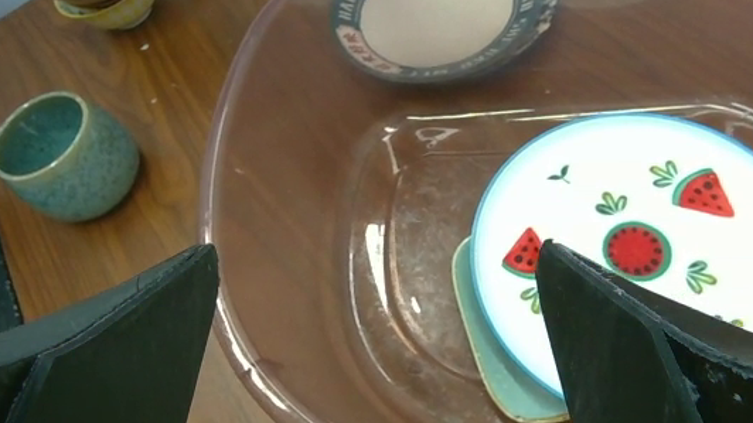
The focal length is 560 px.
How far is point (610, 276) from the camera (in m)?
0.116
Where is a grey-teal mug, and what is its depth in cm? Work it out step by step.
Position in the image: (78, 183)
Edge pixels: (18, 109), (115, 205)
Size in pixels = sqrt((115 - 18)**2 + (205 - 109)**2) = 136 px
True size ~ 12.0 cm
Distance = focal length * true size / size in pixels = 560 * 12.0 / 136 = 49.4 cm
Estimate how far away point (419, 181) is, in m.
0.460
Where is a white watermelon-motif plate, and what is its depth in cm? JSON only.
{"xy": [657, 197], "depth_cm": 36.8}
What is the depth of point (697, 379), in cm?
7.4
